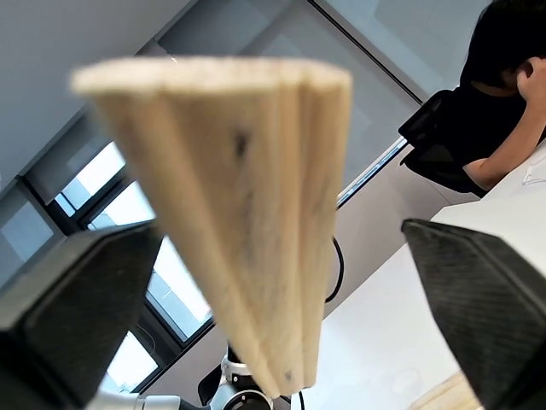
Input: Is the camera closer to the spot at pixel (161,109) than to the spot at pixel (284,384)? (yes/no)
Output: Yes
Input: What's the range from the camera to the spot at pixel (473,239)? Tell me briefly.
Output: Estimated at 6.2cm.
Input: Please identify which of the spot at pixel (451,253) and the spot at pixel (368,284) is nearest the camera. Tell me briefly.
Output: Pretty sure it's the spot at pixel (451,253).
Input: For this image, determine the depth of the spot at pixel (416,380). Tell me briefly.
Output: Roughly 36.6cm from the viewpoint.
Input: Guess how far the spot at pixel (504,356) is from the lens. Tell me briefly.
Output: Approximately 5.1cm.
